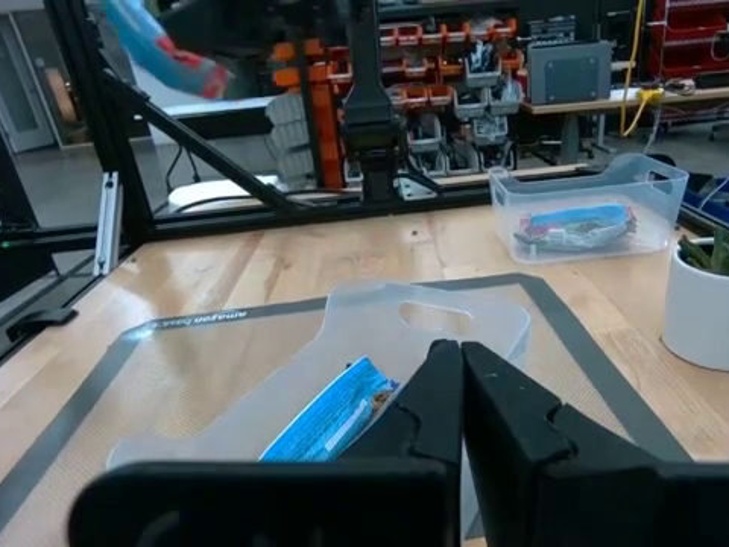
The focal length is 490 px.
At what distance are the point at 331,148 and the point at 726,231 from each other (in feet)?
9.11

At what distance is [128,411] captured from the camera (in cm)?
38.7

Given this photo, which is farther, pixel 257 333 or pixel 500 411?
pixel 257 333

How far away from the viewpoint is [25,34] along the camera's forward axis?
173.30 inches

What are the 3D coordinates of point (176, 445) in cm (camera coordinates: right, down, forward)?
(-11.8, 10.9, 32.2)

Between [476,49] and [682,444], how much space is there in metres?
2.38

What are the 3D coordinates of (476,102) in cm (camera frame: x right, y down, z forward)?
(56.5, -86.0, 245.1)

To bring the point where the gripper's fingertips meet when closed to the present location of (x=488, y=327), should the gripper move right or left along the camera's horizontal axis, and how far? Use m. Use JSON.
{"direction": "right", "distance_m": 0.058}

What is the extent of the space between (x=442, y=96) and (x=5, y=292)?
2.66 m

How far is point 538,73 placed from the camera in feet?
7.76

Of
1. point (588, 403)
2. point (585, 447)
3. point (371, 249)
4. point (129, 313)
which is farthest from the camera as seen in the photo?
point (371, 249)

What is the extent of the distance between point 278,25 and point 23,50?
17.096 ft

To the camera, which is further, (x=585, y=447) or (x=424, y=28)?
(x=424, y=28)

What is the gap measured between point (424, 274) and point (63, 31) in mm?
551

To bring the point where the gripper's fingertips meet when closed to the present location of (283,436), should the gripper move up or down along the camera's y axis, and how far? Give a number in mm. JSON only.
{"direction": "down", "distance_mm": 73}

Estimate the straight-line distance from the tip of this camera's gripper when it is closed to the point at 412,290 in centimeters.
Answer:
22.3

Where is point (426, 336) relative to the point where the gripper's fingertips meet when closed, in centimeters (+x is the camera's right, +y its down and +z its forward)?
(2.1, 2.3, 22.8)

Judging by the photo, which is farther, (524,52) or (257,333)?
(524,52)

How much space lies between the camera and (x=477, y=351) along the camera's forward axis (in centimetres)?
9.5

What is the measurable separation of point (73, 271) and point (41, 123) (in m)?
2.27

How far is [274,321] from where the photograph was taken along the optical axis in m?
0.49

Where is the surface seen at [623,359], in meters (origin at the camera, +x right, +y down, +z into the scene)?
(0.195, 0.065, 0.353)

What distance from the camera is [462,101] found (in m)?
2.48

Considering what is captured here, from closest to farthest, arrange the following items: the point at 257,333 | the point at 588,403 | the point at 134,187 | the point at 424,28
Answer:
the point at 588,403 → the point at 257,333 → the point at 134,187 → the point at 424,28

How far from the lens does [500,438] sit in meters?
0.07

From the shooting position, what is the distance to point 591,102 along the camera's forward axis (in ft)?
7.62

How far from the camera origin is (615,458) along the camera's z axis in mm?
54
